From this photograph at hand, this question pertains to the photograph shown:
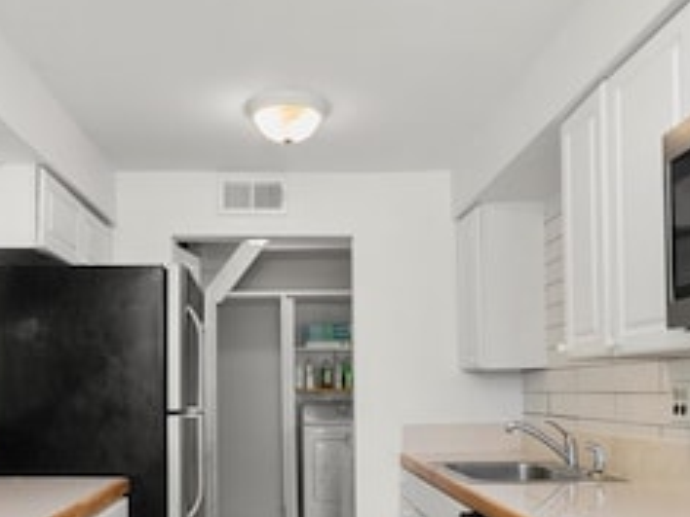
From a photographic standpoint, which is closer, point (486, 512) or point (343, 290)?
point (486, 512)

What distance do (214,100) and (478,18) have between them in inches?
41.4

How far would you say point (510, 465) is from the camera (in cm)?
319

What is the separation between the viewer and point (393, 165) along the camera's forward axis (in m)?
3.96

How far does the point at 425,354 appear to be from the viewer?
12.9ft

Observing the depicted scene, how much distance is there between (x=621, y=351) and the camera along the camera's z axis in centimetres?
209

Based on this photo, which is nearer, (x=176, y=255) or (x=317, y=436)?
(x=176, y=255)

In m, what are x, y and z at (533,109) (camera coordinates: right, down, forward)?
(0.63, -0.47, 2.79)

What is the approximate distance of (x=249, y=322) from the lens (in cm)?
660

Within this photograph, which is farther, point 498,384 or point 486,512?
point 498,384

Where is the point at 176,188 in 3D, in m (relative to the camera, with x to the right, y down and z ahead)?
(-0.87, -0.33, 3.92)

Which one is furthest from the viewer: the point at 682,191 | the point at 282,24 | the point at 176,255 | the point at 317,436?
the point at 317,436

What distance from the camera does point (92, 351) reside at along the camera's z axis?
2.75m

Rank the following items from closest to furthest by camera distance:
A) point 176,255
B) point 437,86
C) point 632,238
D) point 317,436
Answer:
point 632,238 < point 437,86 < point 176,255 < point 317,436

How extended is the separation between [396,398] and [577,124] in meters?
1.84

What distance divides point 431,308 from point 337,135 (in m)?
1.05

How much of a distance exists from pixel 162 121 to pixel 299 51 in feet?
2.73

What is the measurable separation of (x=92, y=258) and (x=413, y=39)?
70.7 inches

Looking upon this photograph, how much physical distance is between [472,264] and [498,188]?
0.46 meters

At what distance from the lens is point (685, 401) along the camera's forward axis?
2440mm

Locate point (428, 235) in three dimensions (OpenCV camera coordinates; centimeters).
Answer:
(41, -8, 405)

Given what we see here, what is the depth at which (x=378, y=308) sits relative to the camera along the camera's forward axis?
3.95 meters

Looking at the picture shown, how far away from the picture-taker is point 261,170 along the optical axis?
3.97 m
